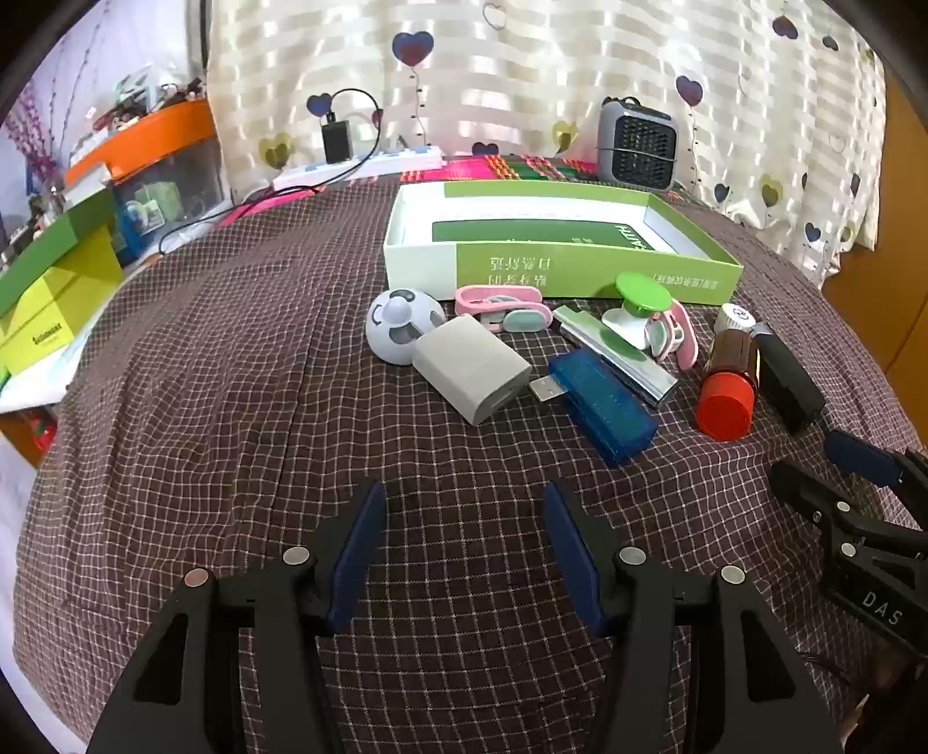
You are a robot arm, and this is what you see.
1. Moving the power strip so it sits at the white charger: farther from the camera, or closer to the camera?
closer
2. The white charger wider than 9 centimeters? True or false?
false
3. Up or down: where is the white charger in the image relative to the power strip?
down
